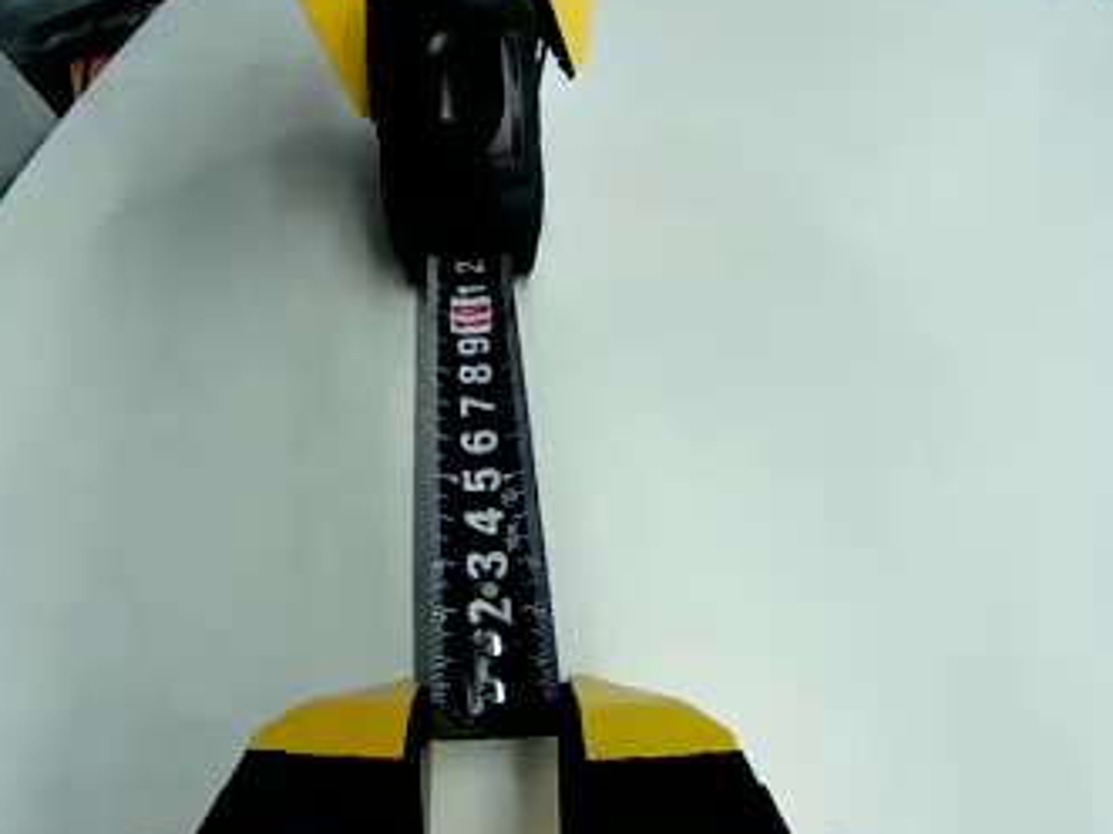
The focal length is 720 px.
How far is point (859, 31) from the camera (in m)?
0.338
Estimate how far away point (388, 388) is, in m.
0.185
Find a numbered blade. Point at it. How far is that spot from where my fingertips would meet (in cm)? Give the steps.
Where the fingertips would meet: pixel (494, 679), depth ≈ 12.5 cm
Numbered blade: pixel (489, 654), depth ≈ 11.8 cm
Forward = object depth − fingertip depth = 11.8 − 12.5 = -0.7 cm
Right of the fingertips ≈ -0.1 cm
Down from the fingertips ≈ -0.9 cm
Straight-line distance = √(forward² + right² + down²) = √((-0.7)² + (-0.1)² + (-0.9)²) = 1.1 cm
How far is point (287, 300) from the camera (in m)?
0.212
